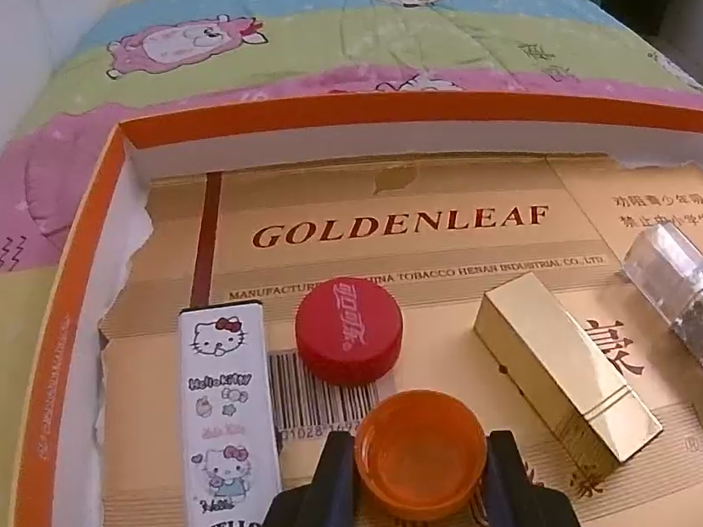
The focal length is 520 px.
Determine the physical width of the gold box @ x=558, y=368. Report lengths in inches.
I'd put it at 1.0in.
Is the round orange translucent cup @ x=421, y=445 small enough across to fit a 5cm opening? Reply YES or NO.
YES
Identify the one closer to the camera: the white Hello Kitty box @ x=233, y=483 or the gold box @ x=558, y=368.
It's the white Hello Kitty box.
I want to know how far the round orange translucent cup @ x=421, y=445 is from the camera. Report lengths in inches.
Its depth is about 4.9in.
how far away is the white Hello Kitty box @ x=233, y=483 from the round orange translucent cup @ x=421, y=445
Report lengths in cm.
Around 4.6cm, point to point.
